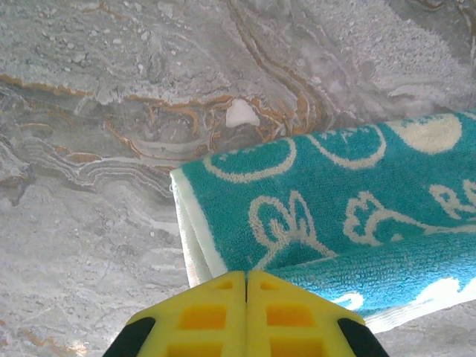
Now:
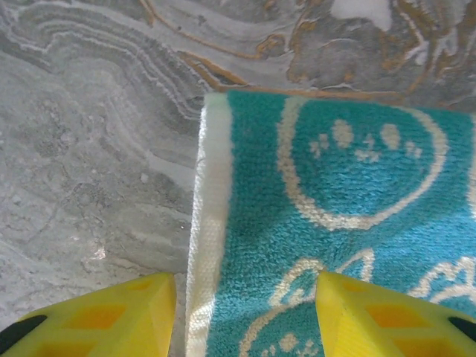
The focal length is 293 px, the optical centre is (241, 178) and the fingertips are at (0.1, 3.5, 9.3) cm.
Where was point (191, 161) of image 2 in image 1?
[175, 218]
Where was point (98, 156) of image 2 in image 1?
[126, 228]
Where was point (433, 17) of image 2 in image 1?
[281, 112]
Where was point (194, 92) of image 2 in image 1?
[167, 183]
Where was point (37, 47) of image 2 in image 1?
[89, 184]
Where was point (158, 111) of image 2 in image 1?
[151, 197]
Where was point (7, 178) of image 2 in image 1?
[82, 252]
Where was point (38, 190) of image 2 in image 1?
[98, 254]
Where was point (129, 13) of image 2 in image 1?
[128, 156]
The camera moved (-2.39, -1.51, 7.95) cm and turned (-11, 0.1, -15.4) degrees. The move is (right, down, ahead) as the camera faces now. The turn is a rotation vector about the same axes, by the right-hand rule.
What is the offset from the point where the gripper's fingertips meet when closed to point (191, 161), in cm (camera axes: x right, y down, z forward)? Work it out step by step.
Match in image 1: (175, 218)
Lens distortion: small
Without the rotation = (175, 218) rotated by (11, -0.1, 15.4) degrees = (174, 143)
Parallax in y = 143 - 161 = -18 px
Pixels from centre = 143 - 178 = -35 px
Depth = (focal length * move down - pixels from centre * move ahead) / parallax = (293 * (-1.51) - (-35) * 7.95) / (-18) = (-442.43 - (-278.25)) / (-18) = -164.18 / (-18) = 9.1 cm
Right of the camera = (x - centre x) * depth / focal length = (191 - 241) * 9.1 / 293 = -1.6 cm
Down from the camera = (y - centre y) * depth / focal length = (161 - 178) * 9.1 / 293 = -0.5 cm
From the fingertips = (right, down, depth) - fingertips = (-1.6, -0.5, 9.1) - (0.1, 3.5, 9.3) = (-1.7, -4.0, -0.2) cm
Between the fingers? no
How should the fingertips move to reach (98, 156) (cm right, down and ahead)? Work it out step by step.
Match in image 1: (126, 228)
Lens distortion: small
Without the rotation = (126, 228) rotated by (11, -0.1, 15.4) degrees = (124, 140)
Parallax in x = 124 - 98 = 26 px
Pixels from centre = 124 - 241 = -117 px
Depth = (focal length * move right - pixels from centre * move ahead) / parallax = (293 * (-2.39) - (-117) * 7.95) / 26 = (-700.27 - (-930.15)) / 26 = 229.88 / 26 = 8.8 cm
Right of the camera = (x - centre x) * depth / focal length = (98 - 241) * 8.8 / 293 = -4.3 cm
Down from the camera = (y - centre y) * depth / focal length = (156 - 178) * 8.8 / 293 = -0.7 cm
From the fingertips = (right, down, depth) - fingertips = (-4.3, -0.7, 8.8) - (0.1, 3.5, 9.3) = (-4.4, -4.2, -0.5) cm
Between the fingers? no
